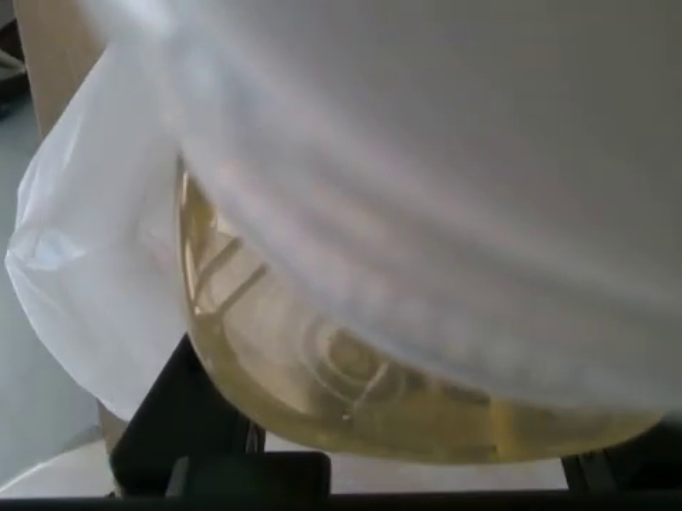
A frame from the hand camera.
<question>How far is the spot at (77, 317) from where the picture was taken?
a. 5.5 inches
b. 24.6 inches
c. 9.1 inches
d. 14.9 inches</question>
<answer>a. 5.5 inches</answer>
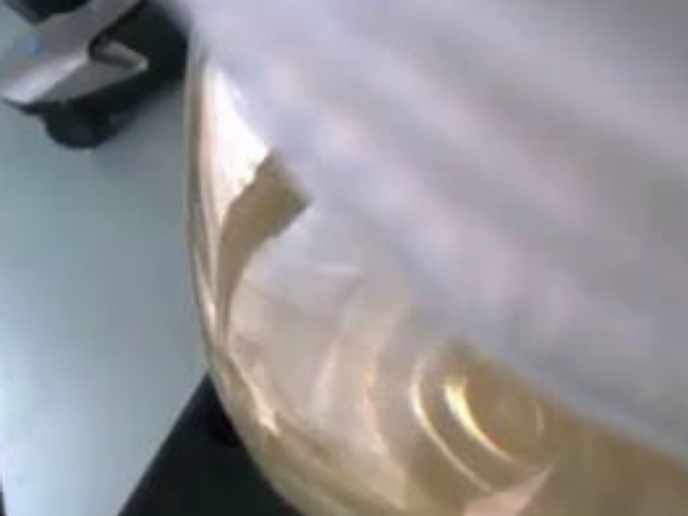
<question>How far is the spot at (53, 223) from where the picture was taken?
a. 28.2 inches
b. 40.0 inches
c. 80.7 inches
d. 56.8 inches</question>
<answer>c. 80.7 inches</answer>
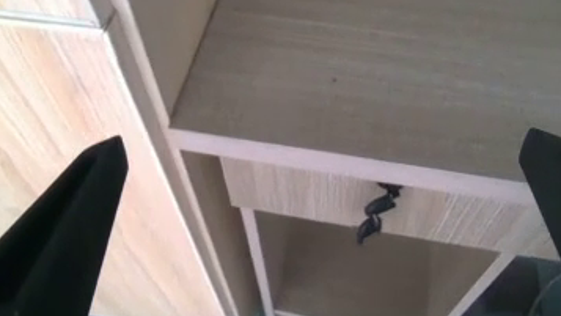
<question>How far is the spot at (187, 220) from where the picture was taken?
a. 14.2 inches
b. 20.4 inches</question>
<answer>b. 20.4 inches</answer>
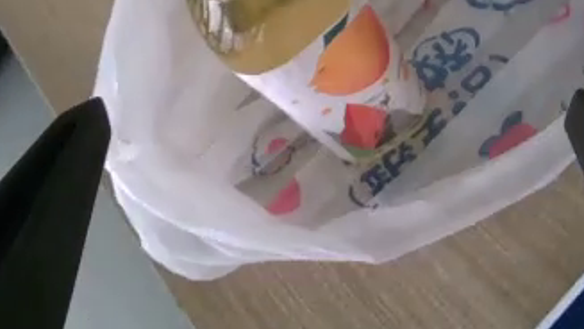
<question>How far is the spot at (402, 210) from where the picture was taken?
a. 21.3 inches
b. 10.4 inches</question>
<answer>b. 10.4 inches</answer>
